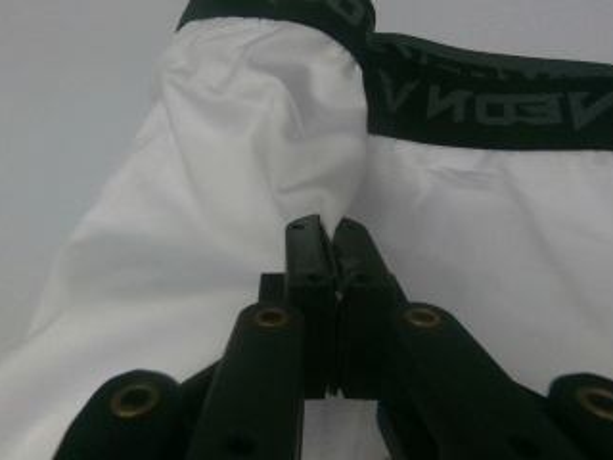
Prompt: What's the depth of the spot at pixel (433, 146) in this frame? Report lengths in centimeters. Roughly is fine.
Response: About 16 cm.

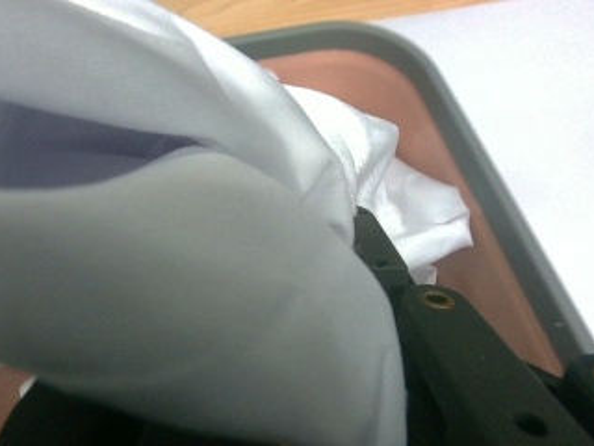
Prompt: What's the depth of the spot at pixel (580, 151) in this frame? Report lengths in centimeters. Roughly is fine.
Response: About 25 cm.

